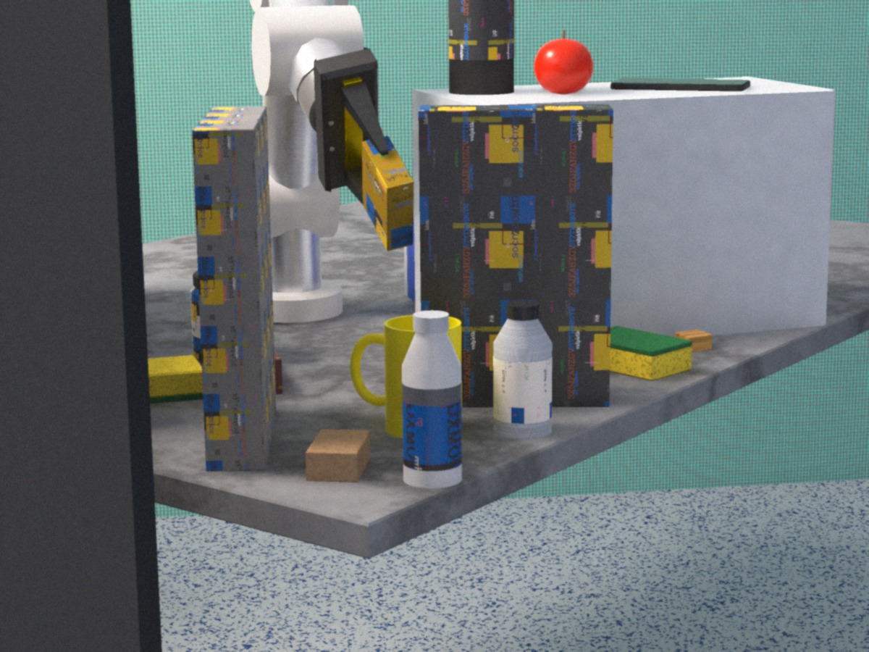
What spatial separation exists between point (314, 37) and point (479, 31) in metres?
0.23

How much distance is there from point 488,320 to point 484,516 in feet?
8.05

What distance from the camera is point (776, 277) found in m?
2.00

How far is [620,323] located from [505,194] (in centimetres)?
35.8

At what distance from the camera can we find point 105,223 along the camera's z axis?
1.10 m

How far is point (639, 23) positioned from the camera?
4.00m

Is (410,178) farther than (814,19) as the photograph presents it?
No

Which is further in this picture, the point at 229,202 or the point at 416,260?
the point at 416,260

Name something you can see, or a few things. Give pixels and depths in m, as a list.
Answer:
- sponge (648, 353): 1.784 m
- box (521, 235): 1.655 m

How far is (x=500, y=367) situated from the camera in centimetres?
158.1

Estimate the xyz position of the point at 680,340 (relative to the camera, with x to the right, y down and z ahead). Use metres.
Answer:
(0.262, 0.016, 1.825)

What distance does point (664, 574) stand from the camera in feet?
12.13

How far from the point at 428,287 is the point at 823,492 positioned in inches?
109.33

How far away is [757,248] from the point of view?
1.99 metres

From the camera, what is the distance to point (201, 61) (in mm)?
3880

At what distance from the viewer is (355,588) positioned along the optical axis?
3636mm

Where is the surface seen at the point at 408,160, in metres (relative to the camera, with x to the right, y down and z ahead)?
(-0.062, -0.386, 3.994)

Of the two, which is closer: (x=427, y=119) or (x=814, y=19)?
(x=427, y=119)
